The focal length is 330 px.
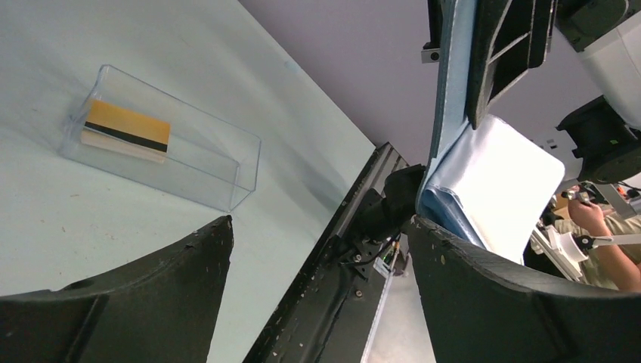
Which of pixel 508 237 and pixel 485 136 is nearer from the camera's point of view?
pixel 508 237

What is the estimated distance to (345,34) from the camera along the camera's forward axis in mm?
729

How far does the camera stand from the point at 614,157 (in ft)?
1.266

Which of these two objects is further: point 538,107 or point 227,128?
point 538,107

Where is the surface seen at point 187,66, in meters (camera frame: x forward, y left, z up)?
(0.524, 0.219, 0.187)

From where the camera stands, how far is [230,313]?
362 millimetres

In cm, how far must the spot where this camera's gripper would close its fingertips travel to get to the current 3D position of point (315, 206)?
39.4

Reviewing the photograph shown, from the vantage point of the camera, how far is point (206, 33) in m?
0.599

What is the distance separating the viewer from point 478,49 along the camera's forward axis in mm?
159

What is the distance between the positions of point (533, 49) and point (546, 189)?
87 millimetres

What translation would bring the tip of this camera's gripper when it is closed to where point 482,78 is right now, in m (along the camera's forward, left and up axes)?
(0.009, -0.080, 0.070)

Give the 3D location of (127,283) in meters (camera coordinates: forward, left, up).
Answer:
(0.074, 0.045, -0.023)

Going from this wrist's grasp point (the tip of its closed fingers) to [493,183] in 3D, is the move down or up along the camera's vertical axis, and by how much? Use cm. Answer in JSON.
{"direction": "up", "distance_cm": 1.8}

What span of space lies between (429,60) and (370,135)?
59.6cm

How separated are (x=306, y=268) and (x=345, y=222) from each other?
126 mm

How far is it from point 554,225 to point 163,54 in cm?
147.8

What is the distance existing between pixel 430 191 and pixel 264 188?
0.374m

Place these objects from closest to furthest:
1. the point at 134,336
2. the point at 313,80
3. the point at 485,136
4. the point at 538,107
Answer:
the point at 134,336 → the point at 485,136 → the point at 538,107 → the point at 313,80

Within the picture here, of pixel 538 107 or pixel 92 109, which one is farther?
pixel 538 107

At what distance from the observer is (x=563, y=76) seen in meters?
0.618

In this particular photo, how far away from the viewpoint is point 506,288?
0.230 feet

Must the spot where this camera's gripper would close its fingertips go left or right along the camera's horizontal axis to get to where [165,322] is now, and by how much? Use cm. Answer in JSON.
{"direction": "left", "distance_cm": 4.0}

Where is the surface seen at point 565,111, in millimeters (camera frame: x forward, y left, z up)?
(647, -486, 141)

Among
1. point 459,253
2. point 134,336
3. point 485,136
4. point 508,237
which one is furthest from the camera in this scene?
point 485,136

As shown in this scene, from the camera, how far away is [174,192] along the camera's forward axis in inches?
15.49

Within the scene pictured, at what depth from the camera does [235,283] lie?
0.384 m

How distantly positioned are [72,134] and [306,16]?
1.835 feet
